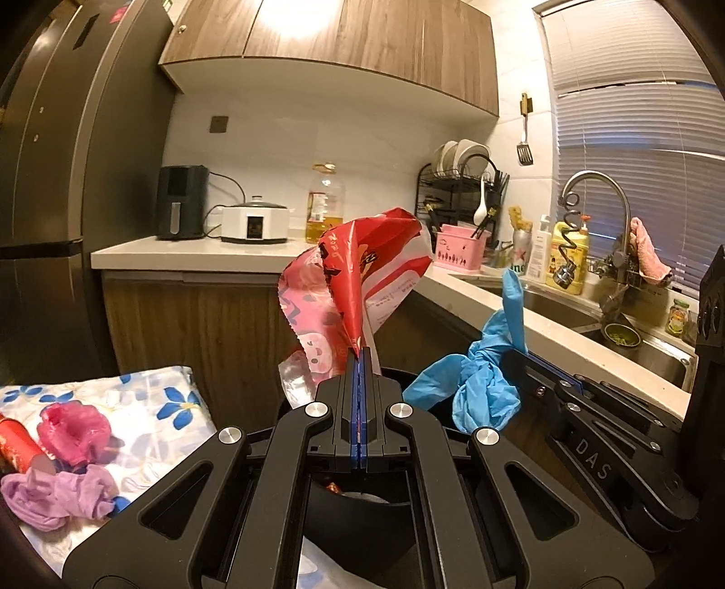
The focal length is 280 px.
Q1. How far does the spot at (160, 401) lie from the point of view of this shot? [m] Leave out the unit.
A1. 0.317

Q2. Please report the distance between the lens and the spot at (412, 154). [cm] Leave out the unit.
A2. 131.9

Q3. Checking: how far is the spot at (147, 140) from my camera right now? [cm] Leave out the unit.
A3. 76.1

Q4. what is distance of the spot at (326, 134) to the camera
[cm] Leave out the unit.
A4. 117.8

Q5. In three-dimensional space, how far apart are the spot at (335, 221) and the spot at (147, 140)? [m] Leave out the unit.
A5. 0.908

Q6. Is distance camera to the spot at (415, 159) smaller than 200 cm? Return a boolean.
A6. True

